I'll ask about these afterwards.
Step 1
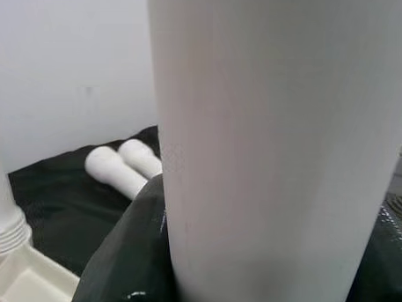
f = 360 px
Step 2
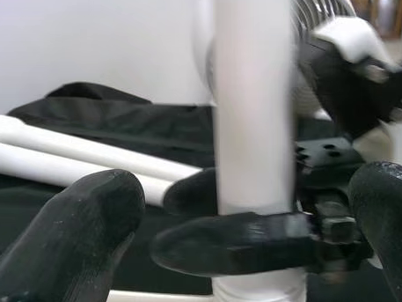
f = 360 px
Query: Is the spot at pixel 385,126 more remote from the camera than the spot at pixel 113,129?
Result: no
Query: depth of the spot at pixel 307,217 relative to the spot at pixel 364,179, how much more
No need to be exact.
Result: Something like 63 mm.
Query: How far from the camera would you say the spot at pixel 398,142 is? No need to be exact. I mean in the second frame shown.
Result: Depth: 158 mm.
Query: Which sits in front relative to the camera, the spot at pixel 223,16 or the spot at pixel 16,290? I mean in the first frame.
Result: The spot at pixel 223,16, it seems.
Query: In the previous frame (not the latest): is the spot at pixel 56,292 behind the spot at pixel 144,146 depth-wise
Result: no
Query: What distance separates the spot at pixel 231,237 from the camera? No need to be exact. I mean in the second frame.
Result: It's roughly 143 mm from the lens.
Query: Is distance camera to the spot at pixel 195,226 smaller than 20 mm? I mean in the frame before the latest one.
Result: no
